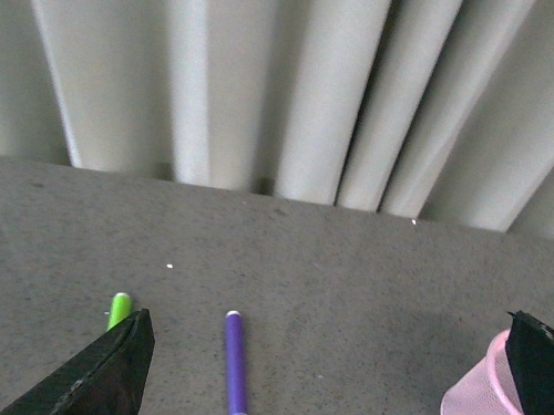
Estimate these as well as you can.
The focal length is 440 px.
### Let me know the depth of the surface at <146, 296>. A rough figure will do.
About 42 centimetres

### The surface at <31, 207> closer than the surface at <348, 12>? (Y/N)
N

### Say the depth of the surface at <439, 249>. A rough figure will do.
About 54 centimetres

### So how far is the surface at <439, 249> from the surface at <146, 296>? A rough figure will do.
About 35 centimetres

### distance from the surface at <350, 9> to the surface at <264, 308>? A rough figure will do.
About 29 centimetres

